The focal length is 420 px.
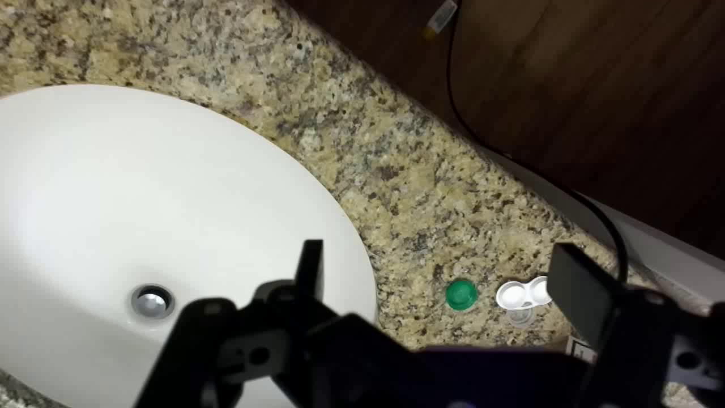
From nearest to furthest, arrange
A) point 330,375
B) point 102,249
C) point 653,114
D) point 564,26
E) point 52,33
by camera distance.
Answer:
point 330,375
point 52,33
point 102,249
point 564,26
point 653,114

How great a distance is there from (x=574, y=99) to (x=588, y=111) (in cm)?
6.4

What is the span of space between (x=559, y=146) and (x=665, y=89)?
1.120 ft

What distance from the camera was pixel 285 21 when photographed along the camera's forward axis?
1.079ft

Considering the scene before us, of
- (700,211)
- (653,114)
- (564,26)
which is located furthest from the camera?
(700,211)

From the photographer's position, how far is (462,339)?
0.485m

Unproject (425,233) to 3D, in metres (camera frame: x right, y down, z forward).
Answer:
(0.064, 0.028, 0.424)

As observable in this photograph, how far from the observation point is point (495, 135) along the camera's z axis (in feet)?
4.006

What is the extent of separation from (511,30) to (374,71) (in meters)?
0.927

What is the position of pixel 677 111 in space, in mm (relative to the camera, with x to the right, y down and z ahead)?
(951, -287, 1257)

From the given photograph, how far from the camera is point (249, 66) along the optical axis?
13.21 inches

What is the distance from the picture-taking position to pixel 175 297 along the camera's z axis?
0.402 m

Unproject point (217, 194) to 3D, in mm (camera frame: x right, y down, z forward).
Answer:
(-129, -10, 370)

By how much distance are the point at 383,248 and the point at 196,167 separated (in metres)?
0.192

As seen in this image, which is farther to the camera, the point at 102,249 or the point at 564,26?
the point at 564,26

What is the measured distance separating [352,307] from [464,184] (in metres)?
0.172

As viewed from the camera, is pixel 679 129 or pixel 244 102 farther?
pixel 679 129

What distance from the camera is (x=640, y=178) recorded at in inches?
52.02

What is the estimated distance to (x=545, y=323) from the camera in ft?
1.635

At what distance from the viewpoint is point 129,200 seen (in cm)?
35.8

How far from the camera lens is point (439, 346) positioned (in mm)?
484

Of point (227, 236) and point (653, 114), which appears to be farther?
point (653, 114)
